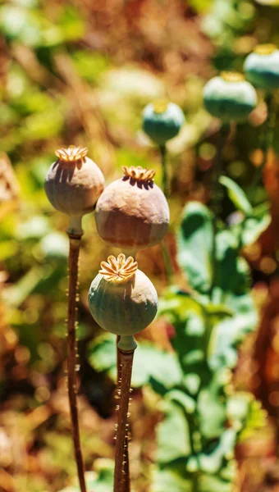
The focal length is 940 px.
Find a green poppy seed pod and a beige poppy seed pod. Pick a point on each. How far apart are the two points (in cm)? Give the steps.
Green poppy seed pod: pixel (122, 298), depth ~ 49.2 cm
Beige poppy seed pod: pixel (74, 183), depth ~ 54.5 cm
Offset across the image ~ 7.0 cm
Depth offset = 54.5 - 49.2 = 5.3 cm
Distance = sqrt(offset across the image**2 + depth offset**2) = sqrt(7.0**2 + 5.3**2) = 8.8 cm
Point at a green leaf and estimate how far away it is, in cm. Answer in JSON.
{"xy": [142, 365], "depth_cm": 80.6}
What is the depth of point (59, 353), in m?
1.084
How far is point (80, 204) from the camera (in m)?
0.552
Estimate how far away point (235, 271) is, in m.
0.811
